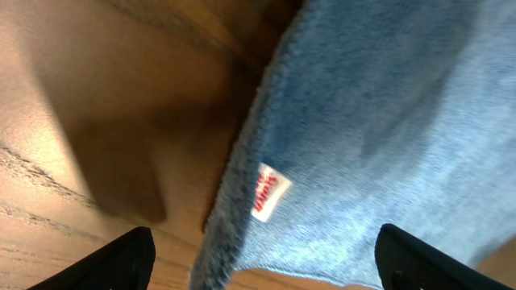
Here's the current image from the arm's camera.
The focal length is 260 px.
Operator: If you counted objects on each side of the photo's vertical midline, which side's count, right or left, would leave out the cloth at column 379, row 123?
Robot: Left.
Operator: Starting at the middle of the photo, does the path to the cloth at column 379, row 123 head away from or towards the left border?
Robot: Away from.
